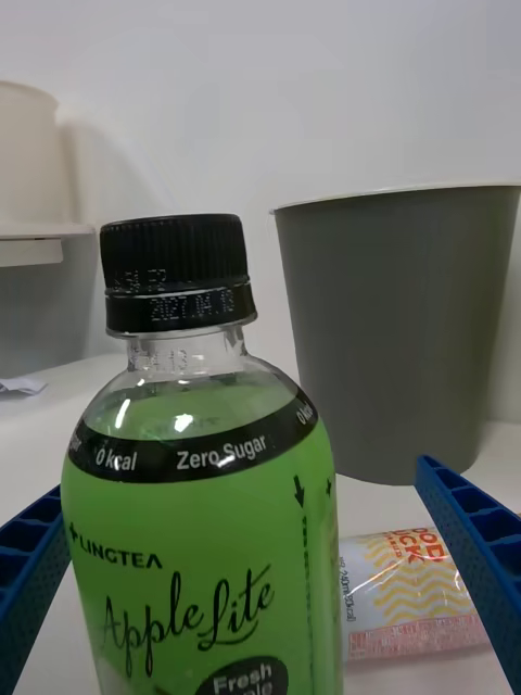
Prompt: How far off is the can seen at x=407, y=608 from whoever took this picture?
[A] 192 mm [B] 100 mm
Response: A

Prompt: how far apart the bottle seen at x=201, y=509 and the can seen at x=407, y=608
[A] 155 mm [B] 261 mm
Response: A

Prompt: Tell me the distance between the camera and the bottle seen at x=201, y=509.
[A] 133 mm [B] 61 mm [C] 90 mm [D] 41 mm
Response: C

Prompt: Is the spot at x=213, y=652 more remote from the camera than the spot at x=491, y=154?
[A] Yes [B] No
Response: B

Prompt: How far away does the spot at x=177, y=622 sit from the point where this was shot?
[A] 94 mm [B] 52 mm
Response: A

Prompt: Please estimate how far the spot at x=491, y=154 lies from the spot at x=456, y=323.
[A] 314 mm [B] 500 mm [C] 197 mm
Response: C

